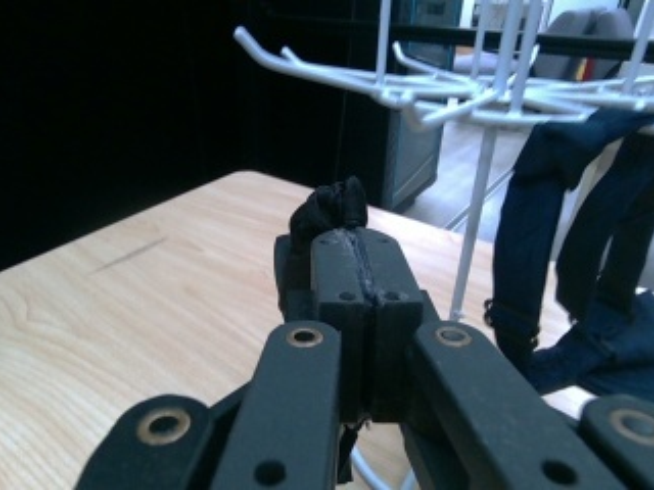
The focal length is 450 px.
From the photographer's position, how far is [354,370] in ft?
0.27

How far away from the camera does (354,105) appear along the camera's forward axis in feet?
4.54

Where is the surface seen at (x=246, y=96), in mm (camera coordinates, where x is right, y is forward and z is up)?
(-257, 1404, 471)

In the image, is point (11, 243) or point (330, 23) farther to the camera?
point (330, 23)

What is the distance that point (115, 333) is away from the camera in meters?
0.35

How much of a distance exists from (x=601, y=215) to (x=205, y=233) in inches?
16.00

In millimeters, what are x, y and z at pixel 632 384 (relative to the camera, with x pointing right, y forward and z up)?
(114, 168, -52)

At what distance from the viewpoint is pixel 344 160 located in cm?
148.0

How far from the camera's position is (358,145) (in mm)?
1449

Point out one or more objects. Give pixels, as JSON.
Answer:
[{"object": "bow tie", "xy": [328, 213]}]

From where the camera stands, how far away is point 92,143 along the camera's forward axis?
1.08 metres

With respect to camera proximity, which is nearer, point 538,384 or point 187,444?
point 187,444

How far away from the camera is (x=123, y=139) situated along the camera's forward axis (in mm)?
1148

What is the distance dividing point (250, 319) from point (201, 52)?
3.767ft

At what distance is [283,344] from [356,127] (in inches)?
55.40

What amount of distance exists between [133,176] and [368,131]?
71.9 cm

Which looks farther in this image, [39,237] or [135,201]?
[135,201]

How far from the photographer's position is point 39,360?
31.9 cm
